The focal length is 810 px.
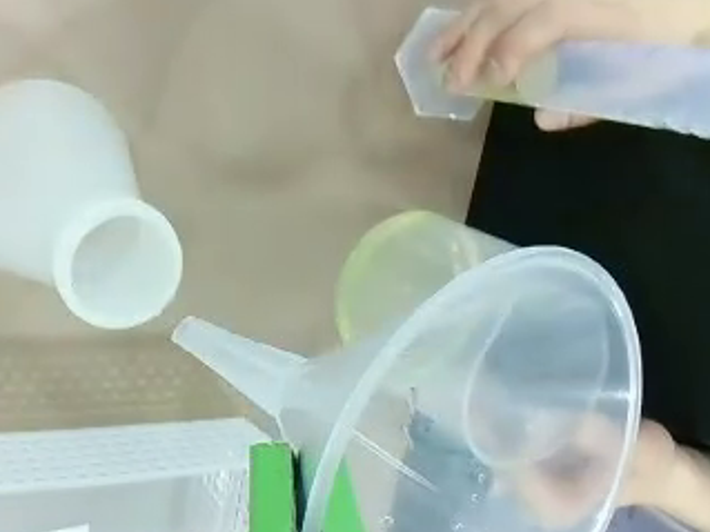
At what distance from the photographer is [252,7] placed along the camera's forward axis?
45.0 centimetres

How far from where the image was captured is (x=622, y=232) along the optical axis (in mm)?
501

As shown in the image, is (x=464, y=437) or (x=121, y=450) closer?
(x=464, y=437)

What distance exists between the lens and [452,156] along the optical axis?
1.856ft

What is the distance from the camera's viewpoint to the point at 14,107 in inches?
14.75

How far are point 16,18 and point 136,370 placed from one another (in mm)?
224

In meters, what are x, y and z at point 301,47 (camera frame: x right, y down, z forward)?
(-0.031, -0.132, 0.476)

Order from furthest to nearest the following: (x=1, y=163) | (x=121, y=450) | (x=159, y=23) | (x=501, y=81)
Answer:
(x=121, y=450), (x=159, y=23), (x=501, y=81), (x=1, y=163)

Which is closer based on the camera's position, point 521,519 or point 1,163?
point 521,519

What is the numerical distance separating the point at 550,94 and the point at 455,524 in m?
0.250

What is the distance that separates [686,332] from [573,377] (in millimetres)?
339

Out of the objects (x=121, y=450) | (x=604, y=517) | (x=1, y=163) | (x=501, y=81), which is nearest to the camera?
(x=604, y=517)

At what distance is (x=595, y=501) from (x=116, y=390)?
0.368m

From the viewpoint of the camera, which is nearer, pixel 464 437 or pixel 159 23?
pixel 464 437

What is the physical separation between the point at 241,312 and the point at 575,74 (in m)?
0.261

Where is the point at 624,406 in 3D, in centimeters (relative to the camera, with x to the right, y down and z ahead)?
(6.0, 3.0, 16.9)

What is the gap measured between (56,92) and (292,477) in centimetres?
32.2

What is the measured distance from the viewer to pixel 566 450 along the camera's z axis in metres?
0.176

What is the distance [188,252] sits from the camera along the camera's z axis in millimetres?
476

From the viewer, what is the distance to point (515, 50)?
37.8 cm

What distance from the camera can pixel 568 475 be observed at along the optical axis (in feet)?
0.578

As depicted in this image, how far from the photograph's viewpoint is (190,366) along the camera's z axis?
1.651ft

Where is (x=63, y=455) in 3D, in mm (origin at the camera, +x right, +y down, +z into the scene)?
(-169, 111, 439)
